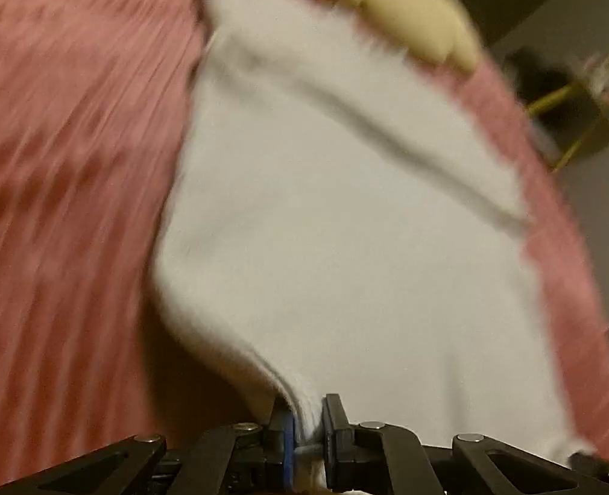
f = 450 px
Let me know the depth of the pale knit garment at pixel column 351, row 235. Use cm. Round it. about 30 centimeters
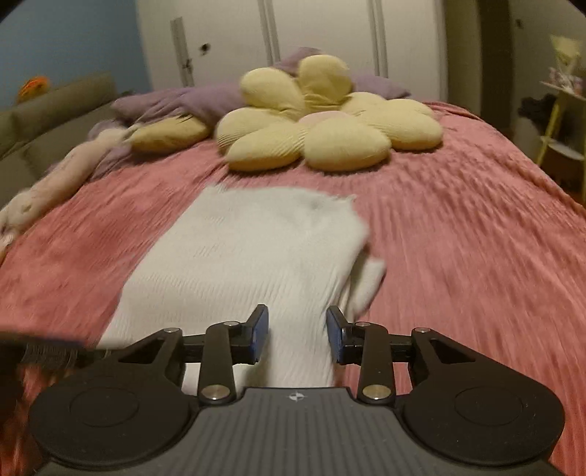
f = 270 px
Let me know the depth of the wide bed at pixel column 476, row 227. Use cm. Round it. about 27 centimeters
